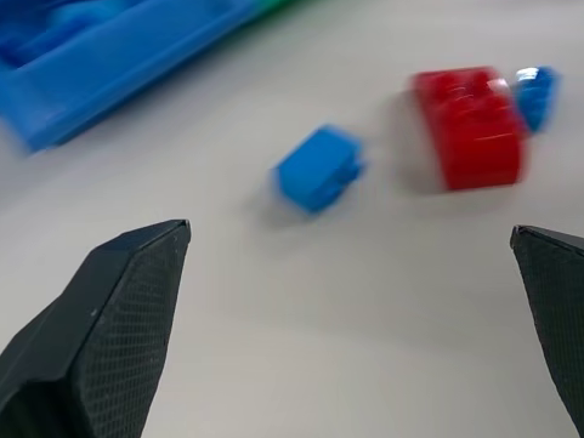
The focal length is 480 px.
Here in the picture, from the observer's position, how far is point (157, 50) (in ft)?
0.68

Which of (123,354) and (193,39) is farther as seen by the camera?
(193,39)

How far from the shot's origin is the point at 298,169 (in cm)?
18.5

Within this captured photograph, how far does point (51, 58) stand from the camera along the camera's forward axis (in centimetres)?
18.7

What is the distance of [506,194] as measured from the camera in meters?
0.17

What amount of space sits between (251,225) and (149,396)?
0.338 ft

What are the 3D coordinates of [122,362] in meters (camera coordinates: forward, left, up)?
(0.070, 0.024, -0.020)

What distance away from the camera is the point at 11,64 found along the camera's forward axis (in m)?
0.20

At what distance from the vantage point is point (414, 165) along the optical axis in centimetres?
19.0

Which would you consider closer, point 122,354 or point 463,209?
point 122,354

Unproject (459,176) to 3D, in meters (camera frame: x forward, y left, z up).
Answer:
(0.180, -0.064, 0.016)

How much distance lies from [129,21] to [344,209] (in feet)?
0.39

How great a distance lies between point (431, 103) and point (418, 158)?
0.077 feet

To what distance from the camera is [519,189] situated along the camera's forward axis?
0.578 ft

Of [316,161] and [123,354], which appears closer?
[123,354]

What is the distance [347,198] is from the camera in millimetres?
185

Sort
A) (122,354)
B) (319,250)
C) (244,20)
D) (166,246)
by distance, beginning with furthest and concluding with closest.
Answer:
1. (244,20)
2. (319,250)
3. (166,246)
4. (122,354)

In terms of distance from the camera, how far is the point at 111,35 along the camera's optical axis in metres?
0.20

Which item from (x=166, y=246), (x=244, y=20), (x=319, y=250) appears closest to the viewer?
(x=166, y=246)

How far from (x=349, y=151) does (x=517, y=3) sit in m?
0.14

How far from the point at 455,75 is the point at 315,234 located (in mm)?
96

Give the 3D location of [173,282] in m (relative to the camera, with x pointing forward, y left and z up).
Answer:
(0.093, 0.023, -0.012)

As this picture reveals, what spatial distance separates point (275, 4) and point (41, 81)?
117mm
